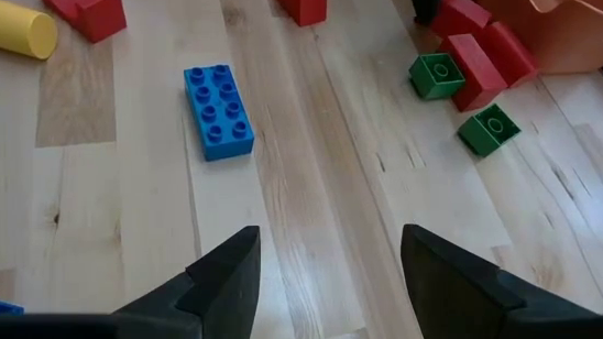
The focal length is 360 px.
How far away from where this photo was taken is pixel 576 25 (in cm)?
30.5

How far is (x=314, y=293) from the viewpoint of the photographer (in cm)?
21.2

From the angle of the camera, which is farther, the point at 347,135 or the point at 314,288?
the point at 347,135

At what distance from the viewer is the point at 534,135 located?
323mm

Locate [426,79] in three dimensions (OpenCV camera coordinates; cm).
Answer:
(10.4, -7.4, 29.9)

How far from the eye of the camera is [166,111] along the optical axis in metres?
0.25

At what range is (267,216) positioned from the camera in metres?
0.23

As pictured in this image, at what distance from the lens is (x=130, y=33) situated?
0.901ft

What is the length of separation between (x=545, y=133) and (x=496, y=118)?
0.226 feet

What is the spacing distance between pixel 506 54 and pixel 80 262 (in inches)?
14.96

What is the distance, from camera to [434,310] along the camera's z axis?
3.24 inches

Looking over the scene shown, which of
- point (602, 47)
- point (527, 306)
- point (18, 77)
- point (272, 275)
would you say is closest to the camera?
point (527, 306)

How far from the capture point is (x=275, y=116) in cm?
26.8

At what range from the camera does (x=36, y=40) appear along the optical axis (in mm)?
230

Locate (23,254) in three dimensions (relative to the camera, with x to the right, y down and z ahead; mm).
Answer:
(-150, 46, 186)

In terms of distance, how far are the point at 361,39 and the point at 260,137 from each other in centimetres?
14.9

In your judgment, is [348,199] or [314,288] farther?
[348,199]

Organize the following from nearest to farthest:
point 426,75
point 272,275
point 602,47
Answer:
point 272,275 < point 426,75 < point 602,47

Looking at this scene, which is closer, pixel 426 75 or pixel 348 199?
pixel 348 199

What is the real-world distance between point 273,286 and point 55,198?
13.8cm

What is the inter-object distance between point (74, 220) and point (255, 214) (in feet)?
0.34

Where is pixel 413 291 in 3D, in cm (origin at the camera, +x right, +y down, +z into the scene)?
(3.0, 3.2, 9.4)

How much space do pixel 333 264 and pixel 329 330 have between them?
0.04m
